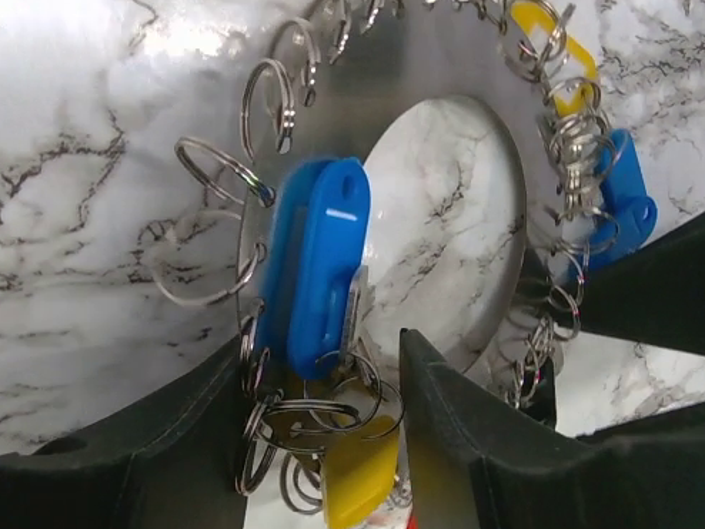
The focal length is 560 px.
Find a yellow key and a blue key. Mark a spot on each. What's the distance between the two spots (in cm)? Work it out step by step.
Yellow key: at (357, 486), depth: about 14.7 cm
Blue key: at (314, 258), depth: about 12.5 cm
Gap across the image: about 6.0 cm
Depth gap = 14.7 - 12.5 = 2.2 cm
Total distance = sqrt(gap across the image^2 + depth gap^2) = sqrt(6.0^2 + 2.2^2) = 6.4 cm
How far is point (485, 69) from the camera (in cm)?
16.9
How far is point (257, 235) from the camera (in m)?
0.142
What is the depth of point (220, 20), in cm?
12.7
